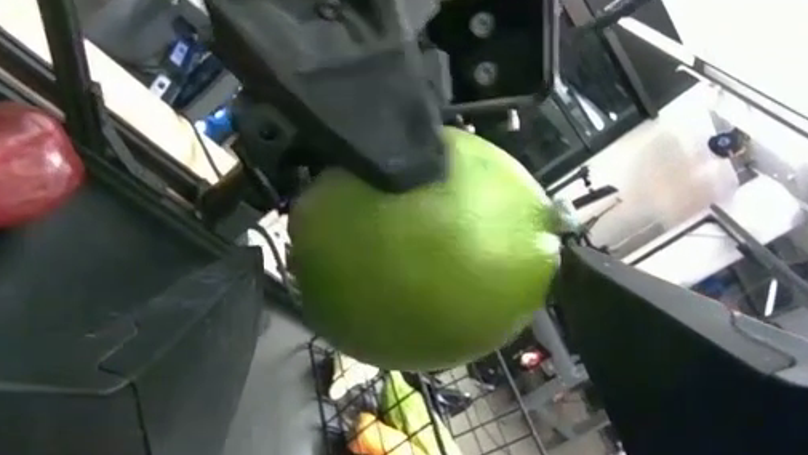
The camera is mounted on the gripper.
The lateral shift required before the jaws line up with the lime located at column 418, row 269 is 2 mm left.
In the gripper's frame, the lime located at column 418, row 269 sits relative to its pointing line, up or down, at 3 mm up.
